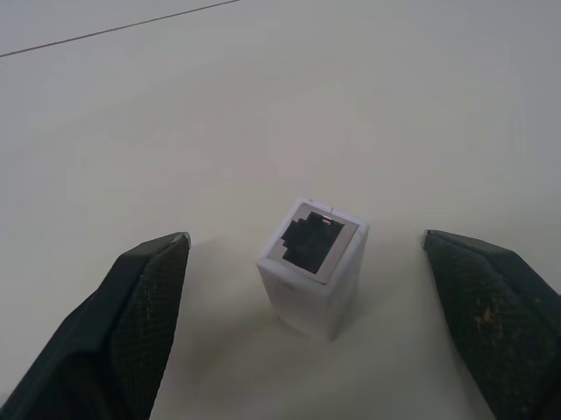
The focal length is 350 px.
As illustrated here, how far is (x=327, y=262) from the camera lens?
0.081m

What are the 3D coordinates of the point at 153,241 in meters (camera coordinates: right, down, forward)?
(-0.034, 0.008, 0.094)

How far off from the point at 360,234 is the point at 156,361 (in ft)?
0.177

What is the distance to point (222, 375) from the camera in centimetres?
9.3

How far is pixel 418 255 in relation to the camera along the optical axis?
108 millimetres

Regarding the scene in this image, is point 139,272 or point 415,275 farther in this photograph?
point 415,275

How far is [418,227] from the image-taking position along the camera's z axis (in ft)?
0.373

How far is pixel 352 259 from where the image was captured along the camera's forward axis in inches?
3.27

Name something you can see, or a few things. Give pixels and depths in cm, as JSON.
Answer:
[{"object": "white coupler", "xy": [312, 265], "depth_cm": 8.1}]

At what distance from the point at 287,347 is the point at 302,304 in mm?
19

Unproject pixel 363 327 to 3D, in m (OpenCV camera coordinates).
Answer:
(0.024, 0.033, 0.098)

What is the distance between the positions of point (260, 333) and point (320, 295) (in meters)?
0.031

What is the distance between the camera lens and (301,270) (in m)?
0.081

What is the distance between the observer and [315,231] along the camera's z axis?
8.6cm

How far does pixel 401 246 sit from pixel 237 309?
0.055 m

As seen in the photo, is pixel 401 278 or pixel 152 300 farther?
pixel 401 278

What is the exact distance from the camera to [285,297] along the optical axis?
0.294ft

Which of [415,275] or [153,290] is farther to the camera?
[415,275]
